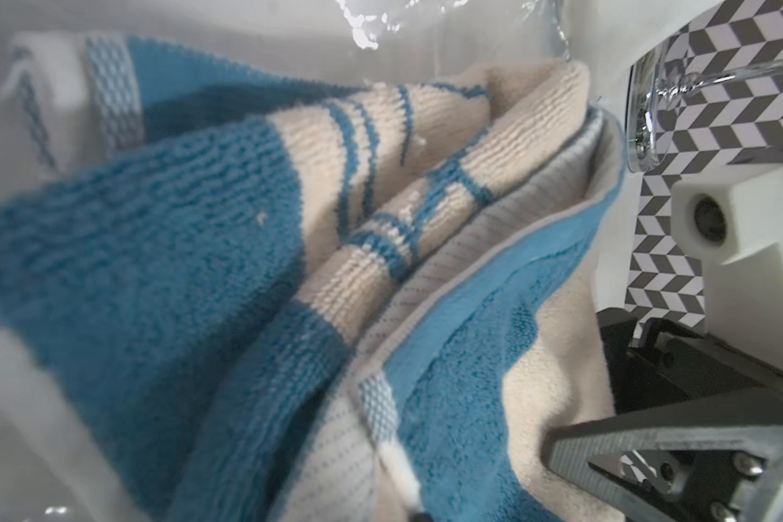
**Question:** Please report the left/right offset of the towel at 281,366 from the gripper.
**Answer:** Left 1.2 centimeters.

